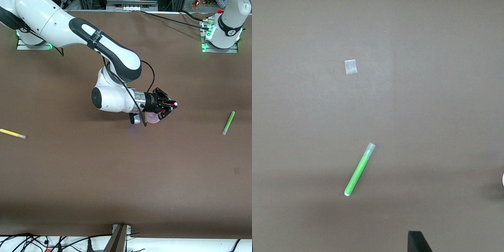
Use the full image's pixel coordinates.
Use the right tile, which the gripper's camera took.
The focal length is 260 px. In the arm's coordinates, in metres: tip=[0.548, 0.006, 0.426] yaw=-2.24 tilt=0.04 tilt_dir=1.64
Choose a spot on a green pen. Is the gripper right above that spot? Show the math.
Green pen: at (359, 170)
Spot straight below the gripper: (348, 143)
Offset right in the image ≈ 0.023 m
Offset up in the image ≈ -0.061 m
Image right, in the arm's axes = (cos(yaw), sin(yaw)) = (cos(-2.24), sin(-2.24)) = (-0.620, -0.784)
Image up, in the arm's axes = (-sin(yaw), cos(yaw)) = (0.784, -0.620)
Move = offset right × image right + offset up × image up = 0.023 × (-0.620, -0.784) + (-0.061) × (0.784, -0.620) = (-0.062, 0.020) m
New position = tip + move = (0.548, 0.006) + (-0.062, 0.020) = (0.486, 0.026) m
Length of the move = √((-0.062)² + 0.020²) = 0.065 m
Lined up (within 0.02 m)? 0.065 ≥ 0.02, so no
